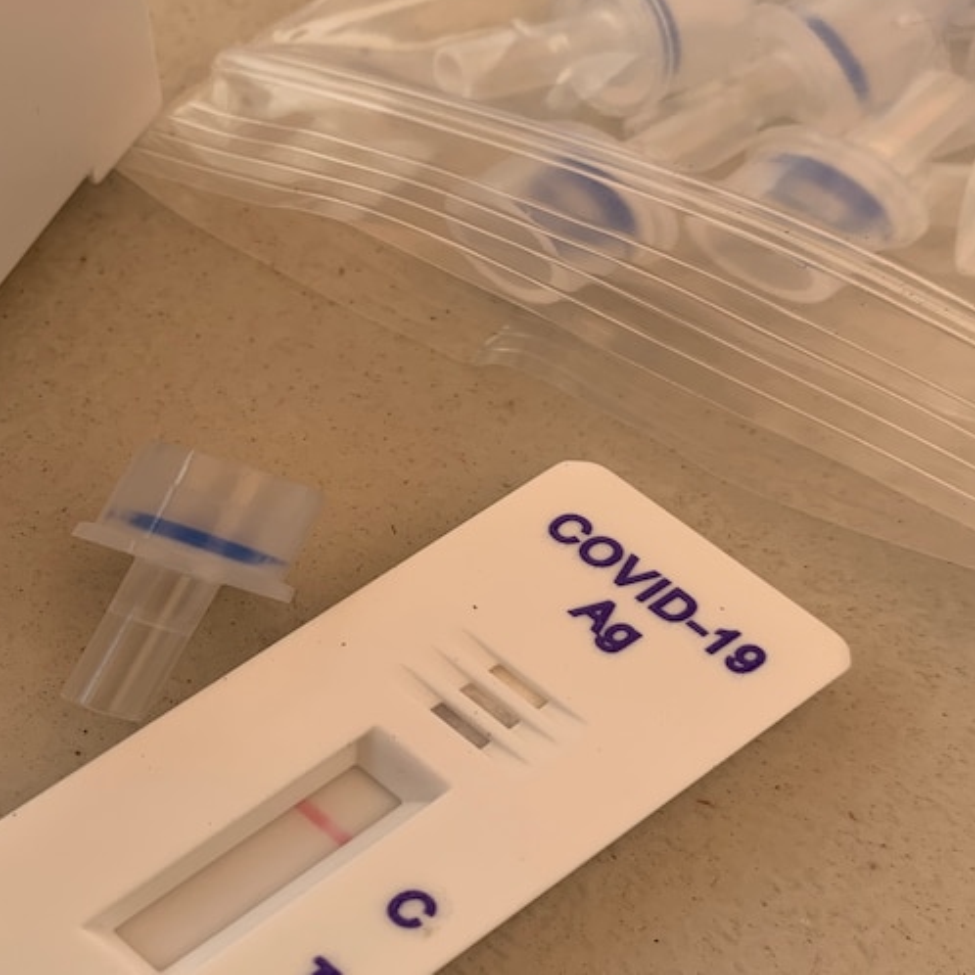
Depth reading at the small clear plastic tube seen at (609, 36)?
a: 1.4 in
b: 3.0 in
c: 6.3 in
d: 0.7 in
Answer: c
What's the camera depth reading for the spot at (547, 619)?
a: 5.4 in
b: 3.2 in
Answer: a
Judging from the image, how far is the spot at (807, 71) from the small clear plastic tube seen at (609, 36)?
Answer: 0.5 in.
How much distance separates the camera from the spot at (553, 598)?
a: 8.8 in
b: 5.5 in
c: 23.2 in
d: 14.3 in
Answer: b
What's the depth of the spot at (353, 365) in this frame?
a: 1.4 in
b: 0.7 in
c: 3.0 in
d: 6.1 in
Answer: d
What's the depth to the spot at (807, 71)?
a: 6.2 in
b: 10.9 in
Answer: a
